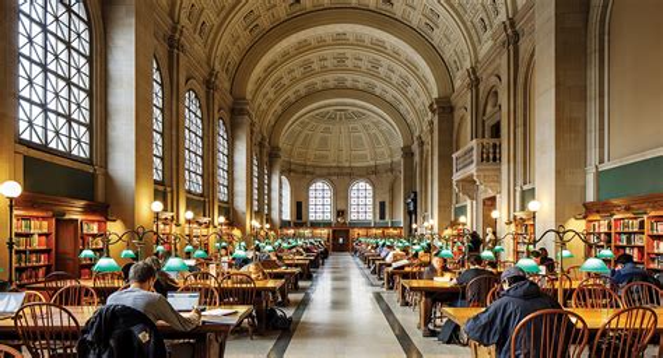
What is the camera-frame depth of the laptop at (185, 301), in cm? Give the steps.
Edge pixels: (167, 299), (199, 299)
Real span across the line of sight ~ 32.2 cm
Apparent span = 199 - 167 = 32 px
Focal length ~ 580 px
Distance = focal length * real span / apparent span = 580 * 32.2 / 32 = 583.6 cm
